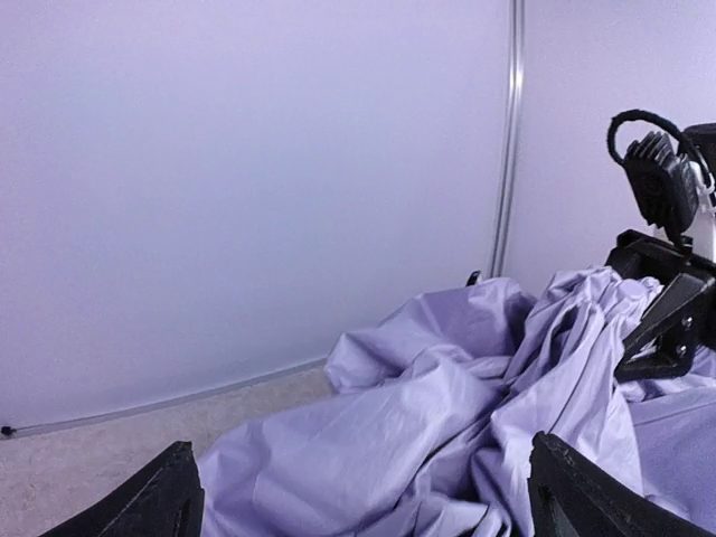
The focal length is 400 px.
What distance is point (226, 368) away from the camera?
2.157 ft

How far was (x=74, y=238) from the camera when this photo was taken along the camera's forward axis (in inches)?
17.76

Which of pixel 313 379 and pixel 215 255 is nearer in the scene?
pixel 215 255

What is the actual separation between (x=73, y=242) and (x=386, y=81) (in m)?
0.58

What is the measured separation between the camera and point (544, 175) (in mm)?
854

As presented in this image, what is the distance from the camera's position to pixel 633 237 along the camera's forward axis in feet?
0.71

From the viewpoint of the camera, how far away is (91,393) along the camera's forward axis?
20.41 inches

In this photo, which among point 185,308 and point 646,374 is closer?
point 646,374

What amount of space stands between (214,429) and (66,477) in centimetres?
25.0

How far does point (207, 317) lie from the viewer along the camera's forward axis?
60.9 centimetres

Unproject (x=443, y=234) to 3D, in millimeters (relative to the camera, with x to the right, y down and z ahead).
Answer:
(188, -77, 865)

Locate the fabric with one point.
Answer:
[446, 404]

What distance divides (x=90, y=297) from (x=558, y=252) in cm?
94.7

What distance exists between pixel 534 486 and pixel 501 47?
0.96 meters

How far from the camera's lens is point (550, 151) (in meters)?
0.83

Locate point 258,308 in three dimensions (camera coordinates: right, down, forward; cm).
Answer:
(-17.1, 6.7, 66.1)

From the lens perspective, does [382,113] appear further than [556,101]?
No

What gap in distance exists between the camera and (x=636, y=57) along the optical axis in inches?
23.14
